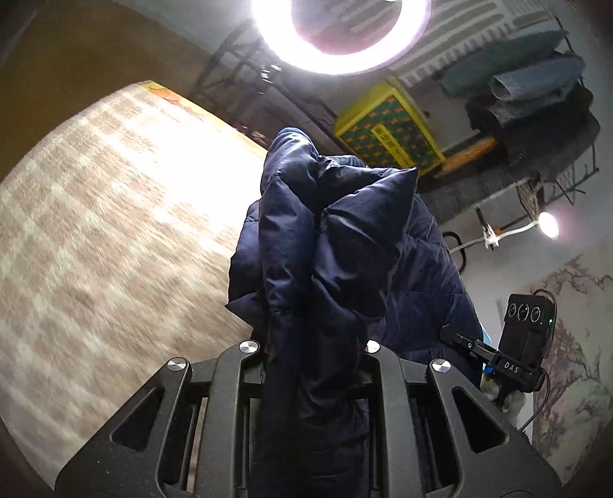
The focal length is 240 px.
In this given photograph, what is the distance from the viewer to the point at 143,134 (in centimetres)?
17.8

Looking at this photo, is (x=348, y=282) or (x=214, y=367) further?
(x=348, y=282)

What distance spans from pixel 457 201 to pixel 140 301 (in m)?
0.867

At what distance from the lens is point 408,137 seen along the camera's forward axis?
67.2 cm

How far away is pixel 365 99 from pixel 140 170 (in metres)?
0.733

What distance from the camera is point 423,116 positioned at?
722 millimetres

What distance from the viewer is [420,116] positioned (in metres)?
0.692

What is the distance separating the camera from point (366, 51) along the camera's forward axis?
0.290m

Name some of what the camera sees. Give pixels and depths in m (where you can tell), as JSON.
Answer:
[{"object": "yellow-green patterned box", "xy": [391, 134], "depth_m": 0.675}, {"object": "bright ring light", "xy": [341, 35]}, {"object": "small lamp", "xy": [547, 224]}, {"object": "dark navy quilted puffer jacket", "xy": [344, 244]}]

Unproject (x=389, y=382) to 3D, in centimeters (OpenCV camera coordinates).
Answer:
(2.5, 4.2, 6.1)

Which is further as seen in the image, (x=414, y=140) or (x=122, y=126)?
(x=414, y=140)

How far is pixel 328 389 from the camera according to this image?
0.081m

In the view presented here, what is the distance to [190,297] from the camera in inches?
5.70

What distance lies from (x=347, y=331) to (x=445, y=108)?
102.2 centimetres

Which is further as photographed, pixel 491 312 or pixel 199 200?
pixel 491 312

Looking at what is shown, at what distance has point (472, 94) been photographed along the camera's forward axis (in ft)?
1.324

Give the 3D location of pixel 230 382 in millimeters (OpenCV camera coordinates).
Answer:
(-24, 42, 61)

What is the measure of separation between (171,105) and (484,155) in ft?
3.053
